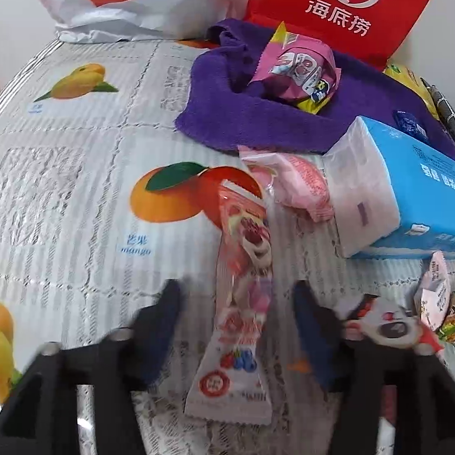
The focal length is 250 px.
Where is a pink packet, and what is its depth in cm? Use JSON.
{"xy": [292, 179], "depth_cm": 14.1}
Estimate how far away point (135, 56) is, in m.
0.22
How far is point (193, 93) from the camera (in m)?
0.17
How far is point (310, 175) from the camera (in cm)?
14.6
